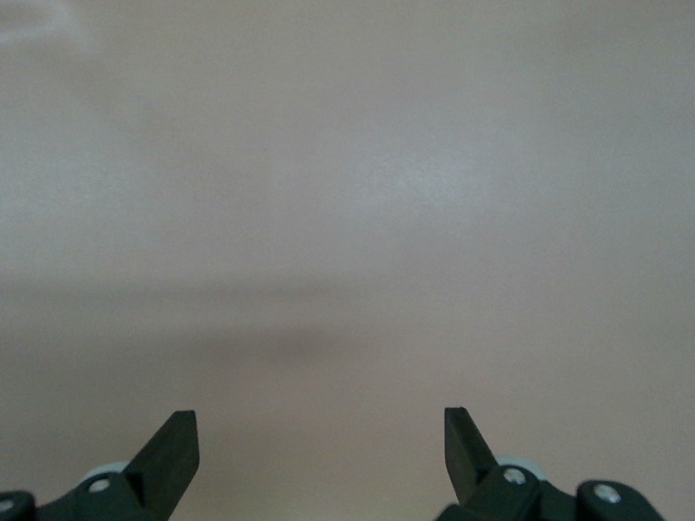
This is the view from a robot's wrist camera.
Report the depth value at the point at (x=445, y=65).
The depth is 61.2 centimeters.
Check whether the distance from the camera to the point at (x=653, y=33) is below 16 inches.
nope
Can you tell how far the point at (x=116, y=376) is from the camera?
Its depth is about 67.6 centimeters.
